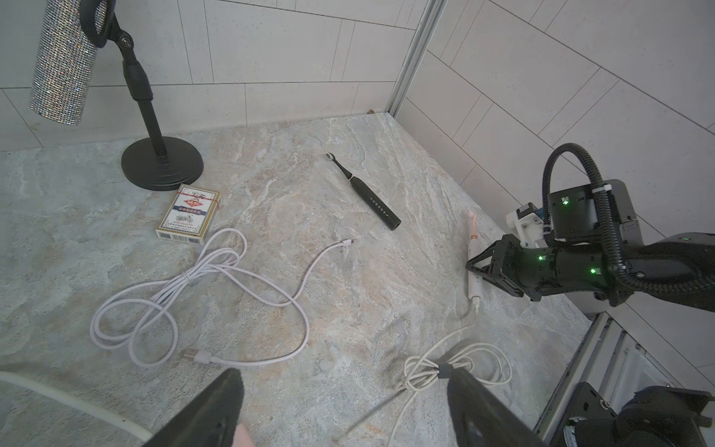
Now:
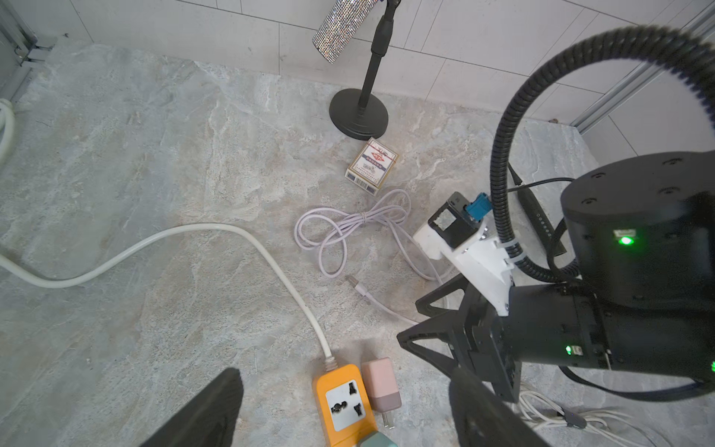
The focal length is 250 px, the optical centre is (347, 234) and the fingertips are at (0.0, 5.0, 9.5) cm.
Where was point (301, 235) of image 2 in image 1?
[102, 335]
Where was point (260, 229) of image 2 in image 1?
[38, 354]
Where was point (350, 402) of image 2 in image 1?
out of view
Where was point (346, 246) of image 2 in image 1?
[173, 317]
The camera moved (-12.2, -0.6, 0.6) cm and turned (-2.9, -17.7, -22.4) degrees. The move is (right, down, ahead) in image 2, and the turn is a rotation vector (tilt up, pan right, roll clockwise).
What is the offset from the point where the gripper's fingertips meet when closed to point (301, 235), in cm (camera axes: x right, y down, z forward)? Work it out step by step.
In image 1: (102, 335)
Lens distortion: small
Without the rotation = (102, 335) rotated by (2.9, 17.7, 22.4) degrees = (209, 236)
Shift in x = 209 − 301 = -92 px
Pixels from centre = 209 − 347 = -138 px
Depth = (focal length × move right − pixels from centre × move ahead) / shift = (250 × (-12.2) − (-138) × 0.6) / (-92) = (-3050 − (-82.8)) / (-92) = -2967.2 / (-92) = 32.3 cm
Right of the camera = (x − centre x) × depth / focal length = (301 − 347) × 32.3 / 250 = -5.9 cm
Down from the camera = (y − centre y) × depth / focal length = (235 − 234) × 32.3 / 250 = 0.1 cm
From the fingertips = (right, down, depth) − fingertips = (-5.9, 0.1, 32.3) − (0.0, 5.0, 9.5) = (-5.9, -4.9, 22.8) cm
If I closed now, would that point be between the fingertips? no
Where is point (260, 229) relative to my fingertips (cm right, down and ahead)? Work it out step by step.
In image 1: (38, 354)
Lens distortion: small
Without the rotation = (38, 354) rotated by (2.9, 17.7, 22.4) degrees = (171, 231)
Shift in x = 171 − 260 = -89 px
Pixels from centre = 171 − 347 = -176 px
Depth = (focal length × move right − pixels from centre × move ahead) / shift = (250 × (-12.2) − (-176) × 0.6) / (-89) = (-3050 − (-105.6)) / (-89) = -2944.4 / (-89) = 33.1 cm
Right of the camera = (x − centre x) × depth / focal length = (260 − 347) × 33.1 / 250 = -11.5 cm
Down from the camera = (y − centre y) × depth / focal length = (229 − 234) × 33.1 / 250 = -0.7 cm
From the fingertips = (right, down, depth) − fingertips = (-11.5, -0.7, 33.1) − (0.0, 5.0, 9.5) = (-11.5, -5.7, 23.6) cm
If I closed now, would that point be between the fingertips? no
